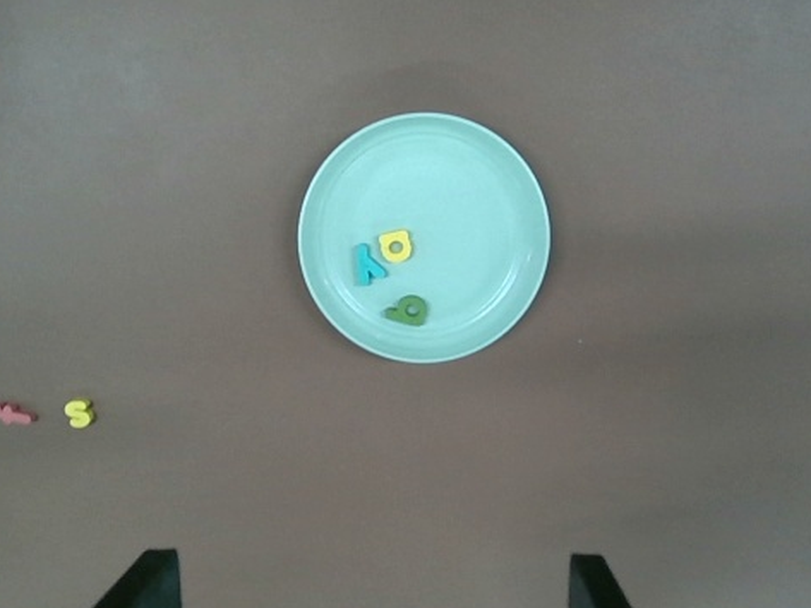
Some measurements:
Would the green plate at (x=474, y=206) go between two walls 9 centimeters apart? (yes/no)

no

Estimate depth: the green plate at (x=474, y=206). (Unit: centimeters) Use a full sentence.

The green plate at (x=474, y=206) lies at roughly 53.5 centimeters from the camera.

